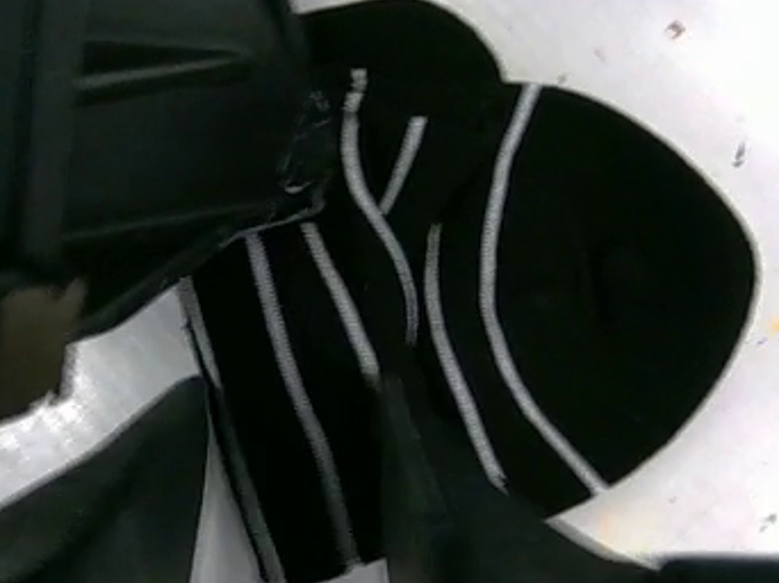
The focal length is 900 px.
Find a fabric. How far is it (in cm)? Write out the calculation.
Position in the image: (518, 249)
Opposite edges: (193, 332), (706, 186)
Span in pixels = sqrt((706 - 193)**2 + (332 - 186)**2) = 533 px
Real span ~ 9.2 cm
Depth = focal length * real span / span in pixels = 900 * 9.2 / 533 = 15.5 cm
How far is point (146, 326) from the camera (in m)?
0.160
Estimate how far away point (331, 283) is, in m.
0.152
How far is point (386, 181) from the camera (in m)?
0.152
